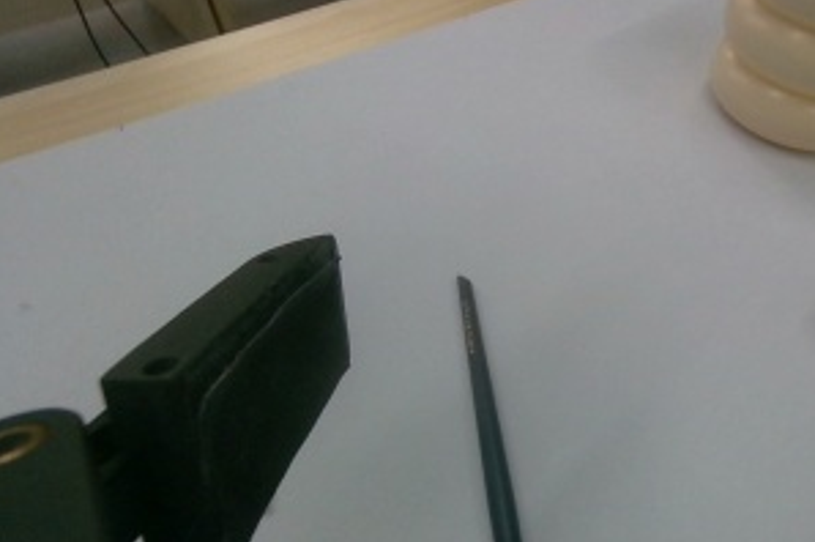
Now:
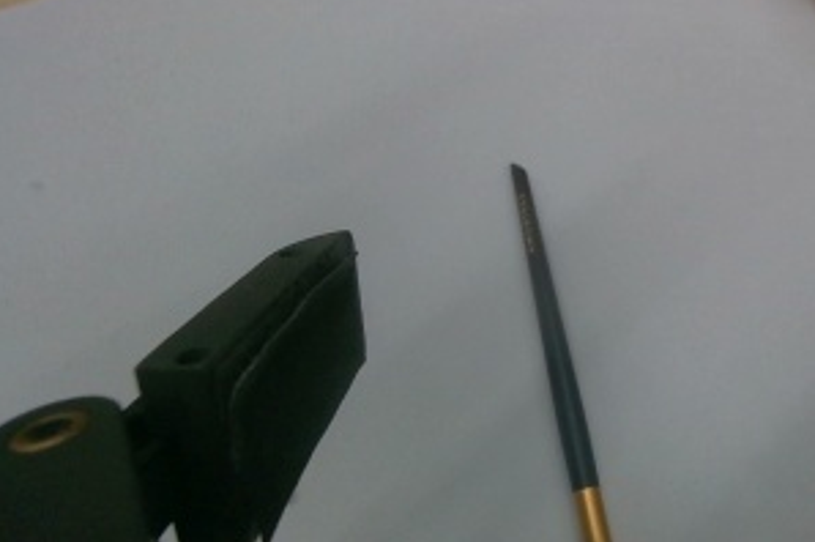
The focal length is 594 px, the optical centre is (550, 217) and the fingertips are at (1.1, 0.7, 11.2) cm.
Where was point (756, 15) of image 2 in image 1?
[683, 145]
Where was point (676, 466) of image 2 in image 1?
out of view
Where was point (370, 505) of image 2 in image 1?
out of view
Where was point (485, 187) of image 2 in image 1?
[433, 298]
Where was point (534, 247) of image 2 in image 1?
[475, 349]
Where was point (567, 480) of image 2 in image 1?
out of view
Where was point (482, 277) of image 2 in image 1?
[426, 381]
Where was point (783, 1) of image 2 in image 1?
[707, 133]
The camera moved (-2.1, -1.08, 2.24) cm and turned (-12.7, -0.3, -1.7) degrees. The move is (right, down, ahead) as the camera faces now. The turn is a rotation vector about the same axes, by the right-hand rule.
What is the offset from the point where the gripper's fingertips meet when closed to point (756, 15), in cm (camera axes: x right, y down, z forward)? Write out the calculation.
In image 1: (683, 145)
Lens distortion: small
Without the rotation = (683, 145) rotated by (12.7, 0.3, 1.7) degrees = (698, 10)
Shift in x = 698 - 756 = -58 px
Pixels from centre = 698 - 550 = 148 px
Depth = (focal length × move right - pixels from centre × move ahead) / shift = (594 × (-2.1) - 148 × 2.24) / (-58) = (-1247.4 - 331.52) / (-58) = -1578.92 / (-58) = 27.2 cm
Right of the camera ≈ 9.5 cm
Down from the camera ≈ -9.4 cm
From the fingertips = (right, down, depth) - fingertips = (9.5, -9.4, 27.2) - (1.1, 0.7, 11.2) = (8.4, -10.1, 16.0) cm
Between the fingers? no
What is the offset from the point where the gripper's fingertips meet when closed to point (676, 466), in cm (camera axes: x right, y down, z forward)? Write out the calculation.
In image 1: out of view, so can't triangulate
Depth by eye ≈ 16.6 cm
Right of the camera = (x - centre x) × depth / focal length = (676 - 550) × 16.6 / 594 = 3.5 cm
Down from the camera = (y - centre y) × depth / focal length = (466 - 217) × 16.6 / 594 = 7.0 cm
From the fingertips = (right, down, depth) - fingertips = (3.5, 7.0, 16.6) - (1.1, 0.7, 11.2) = (2.4, 6.3, 5.4) cm
Between the fingers? no
